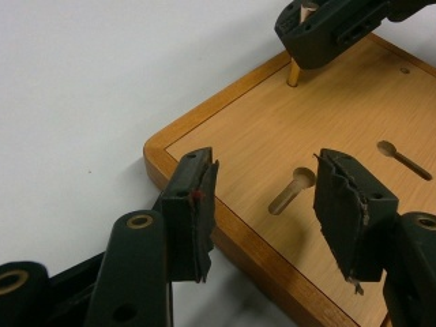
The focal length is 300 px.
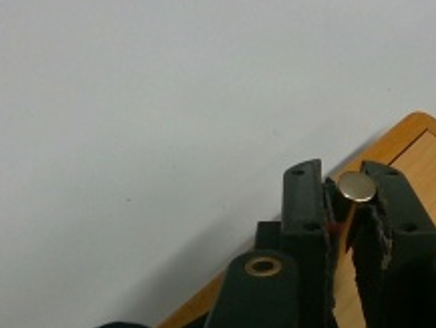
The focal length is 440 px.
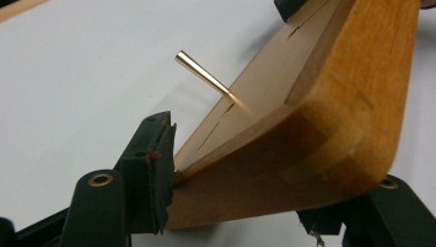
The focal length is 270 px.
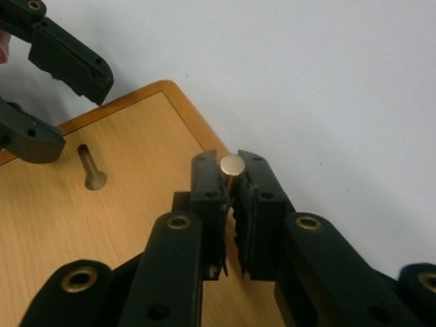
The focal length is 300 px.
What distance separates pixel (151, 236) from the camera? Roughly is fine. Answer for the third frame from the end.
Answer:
14 centimetres
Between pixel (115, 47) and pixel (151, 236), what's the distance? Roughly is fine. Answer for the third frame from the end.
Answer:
9 centimetres
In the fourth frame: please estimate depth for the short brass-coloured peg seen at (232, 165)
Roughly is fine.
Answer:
8 centimetres
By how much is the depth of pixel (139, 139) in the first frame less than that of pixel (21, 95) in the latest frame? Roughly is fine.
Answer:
3 centimetres
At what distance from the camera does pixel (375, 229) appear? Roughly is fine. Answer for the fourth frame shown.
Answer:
14 centimetres
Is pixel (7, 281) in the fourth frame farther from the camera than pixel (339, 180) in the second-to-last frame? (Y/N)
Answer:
Y
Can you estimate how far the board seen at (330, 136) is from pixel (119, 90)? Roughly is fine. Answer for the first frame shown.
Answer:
12 centimetres
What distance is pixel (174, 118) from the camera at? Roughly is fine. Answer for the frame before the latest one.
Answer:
19 centimetres
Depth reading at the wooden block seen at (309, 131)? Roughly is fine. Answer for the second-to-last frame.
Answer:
5 centimetres
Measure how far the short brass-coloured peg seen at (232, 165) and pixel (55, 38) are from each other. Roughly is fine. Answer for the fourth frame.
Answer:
10 centimetres
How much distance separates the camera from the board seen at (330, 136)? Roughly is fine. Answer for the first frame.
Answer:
14 centimetres
